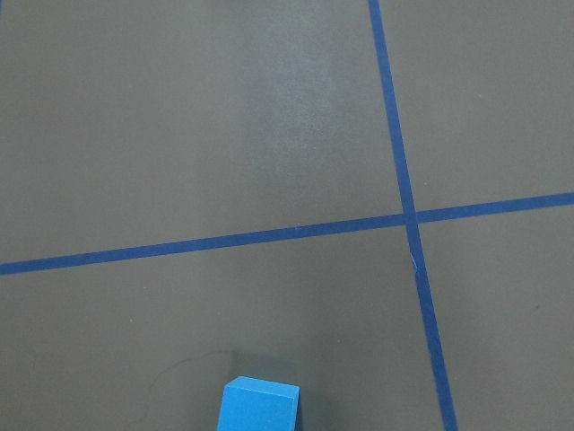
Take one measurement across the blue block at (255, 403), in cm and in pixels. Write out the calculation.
True size ~ 4.6 cm
Endpoints: (221, 403), (299, 403)
Size in pixels = 299 - 221 = 78 px
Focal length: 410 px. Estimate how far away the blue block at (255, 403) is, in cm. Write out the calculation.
Depth = focal length * true size / size in pixels = 410 * 4.6 / 78 = 24.2 cm
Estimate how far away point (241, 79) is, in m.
0.370
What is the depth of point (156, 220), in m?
0.338
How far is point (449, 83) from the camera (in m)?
0.356
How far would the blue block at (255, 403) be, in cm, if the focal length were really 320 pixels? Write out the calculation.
Depth = focal length * true size / size in pixels = 320 * 4.6 / 78 = 18.9 cm
